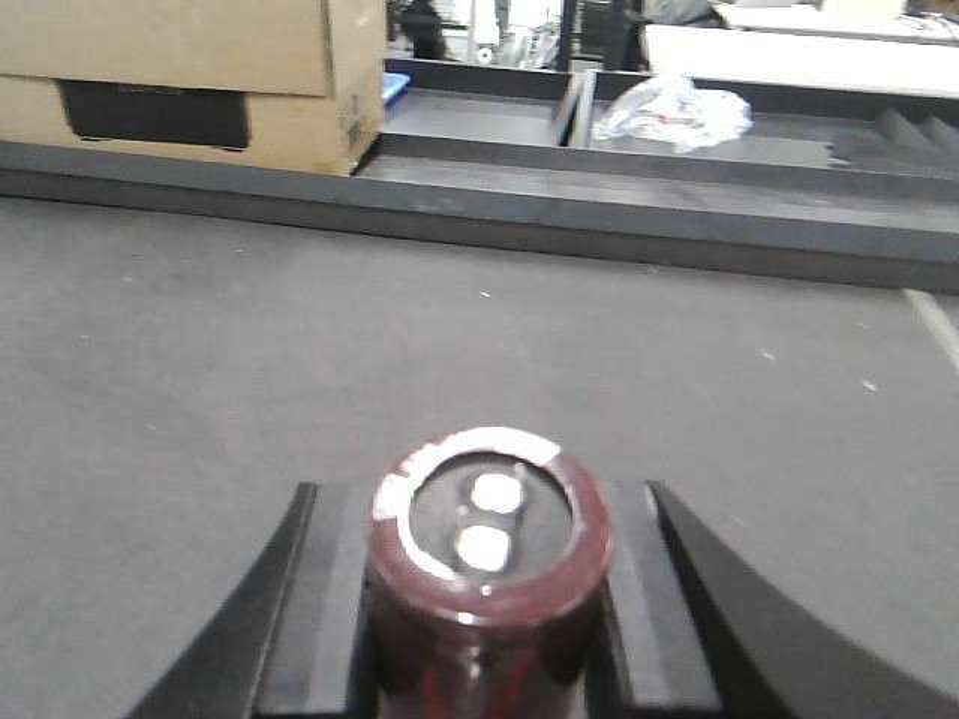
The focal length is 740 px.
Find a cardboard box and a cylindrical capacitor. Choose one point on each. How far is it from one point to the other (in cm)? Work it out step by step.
Cardboard box: pixel (182, 77), depth ~ 89.9 cm
Cylindrical capacitor: pixel (490, 544), depth ~ 9.1 cm
Gap across the image ~ 49.0 cm
Depth gap = 89.9 - 9.1 = 80.8 cm
Distance = sqrt(gap across the image**2 + depth gap**2) = sqrt(49.0**2 + 80.8**2) = 94.5 cm
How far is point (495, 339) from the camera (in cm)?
76.3
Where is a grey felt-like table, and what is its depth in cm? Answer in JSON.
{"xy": [227, 345], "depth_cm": 73.5}
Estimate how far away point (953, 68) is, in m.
2.00
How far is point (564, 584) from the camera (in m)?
0.09
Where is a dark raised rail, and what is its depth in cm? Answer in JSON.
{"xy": [600, 225], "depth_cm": 88.3}
